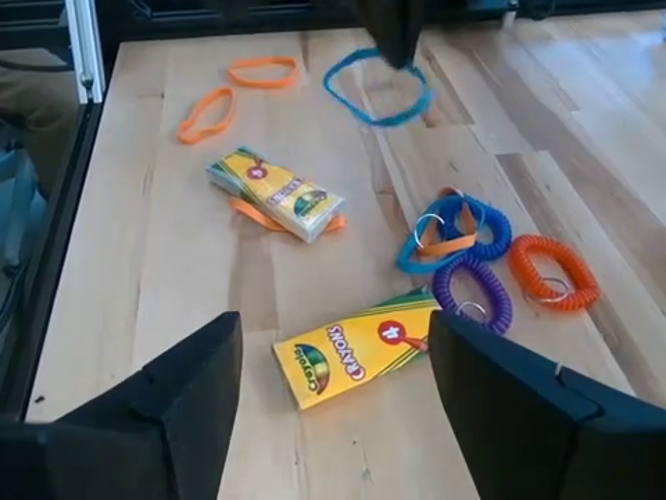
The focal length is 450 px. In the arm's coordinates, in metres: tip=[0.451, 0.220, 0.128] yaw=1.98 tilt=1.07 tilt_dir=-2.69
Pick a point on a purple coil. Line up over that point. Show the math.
Purple coil: at (466, 263)
Going straight down, the gripper lands at: (345, 472)
Error right in the image: about 0.083 m
Error up in the image: about 0.120 m
Image right, in the arm's axes = (cos(yaw), sin(yaw)) = (cos(1.98), sin(1.98)) = (-0.398, 0.917)
Image up, in the arm's axes = (-sin(yaw), cos(yaw)) = (-0.917, -0.398)
Move = error right * image right + error up * image up = 0.083 * (-0.398, 0.917) + 0.120 * (-0.917, -0.398) = (-0.143, 0.028) m
Target = tip + move = (0.451, 0.220) + (-0.143, 0.028) = (0.308, 0.248) m
Distance to move = sqrt((-0.143)^2 + 0.028^2) = 0.146 m
Already lined up (within 0.02 m)? 0.146 >= 0.02, so no
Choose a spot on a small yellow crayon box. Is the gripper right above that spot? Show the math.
Small yellow crayon box: at (358, 347)
Going straight down, the gripper lands at: (345, 472)
Error right in the image: about 0.010 m
Error up in the image: about 0.058 m
Image right, in the arm's axes = (cos(yaw), sin(yaw)) = (cos(1.98), sin(1.98)) = (-0.398, 0.917)
Image up, in the arm's axes = (-sin(yaw), cos(yaw)) = (-0.917, -0.398)
Move = error right * image right + error up * image up = 0.010 * (-0.398, 0.917) + 0.058 * (-0.917, -0.398) = (-0.057, -0.014) m
Target = tip + move = (0.451, 0.220) + (-0.057, -0.014) = (0.394, 0.206) m
Distance to move = sqrt((-0.057)^2 + (-0.014)^2) = 0.059 m
Lined up (within 0.02 m)? 0.059 >= 0.02, so no
